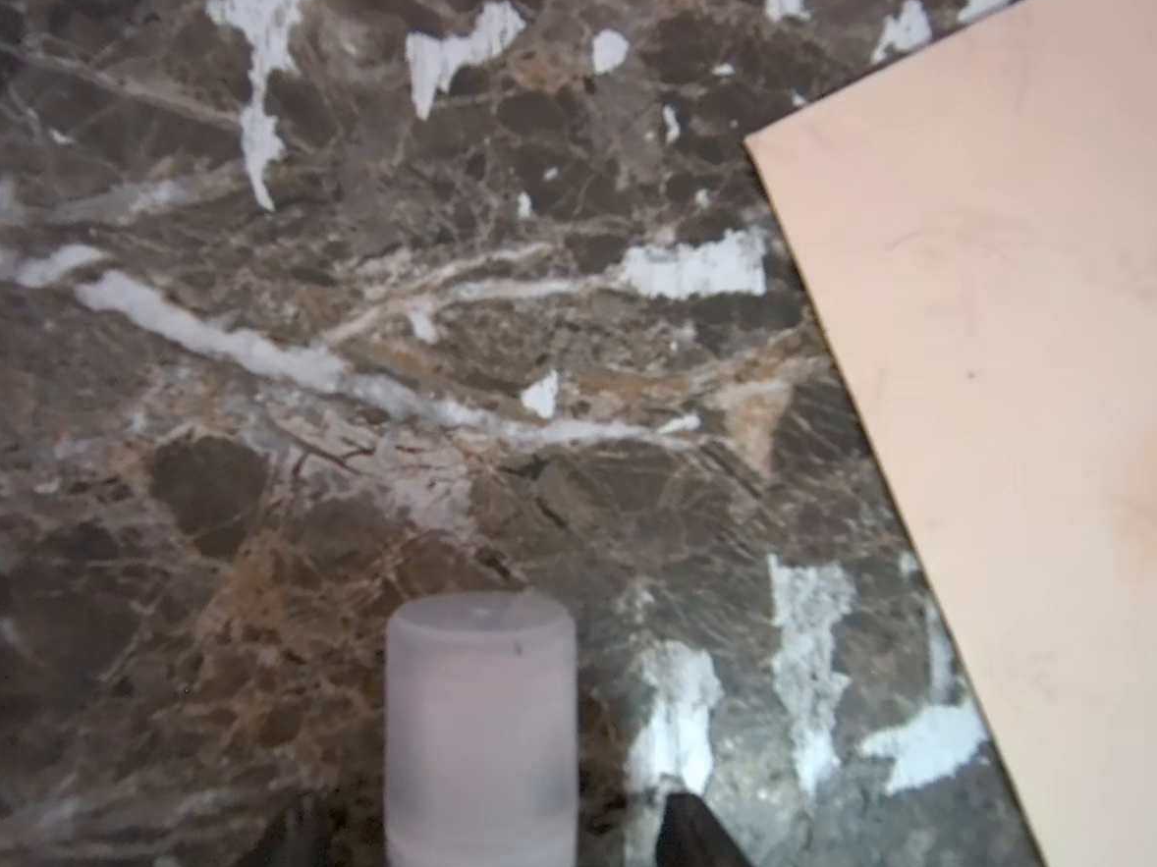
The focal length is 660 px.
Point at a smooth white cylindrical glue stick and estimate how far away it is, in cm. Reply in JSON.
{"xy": [519, 837], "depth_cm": 7.4}
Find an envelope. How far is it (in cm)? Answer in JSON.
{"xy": [1108, 223], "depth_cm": 11.2}
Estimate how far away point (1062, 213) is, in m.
0.111
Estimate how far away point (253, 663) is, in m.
0.097
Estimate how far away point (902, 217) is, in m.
0.107
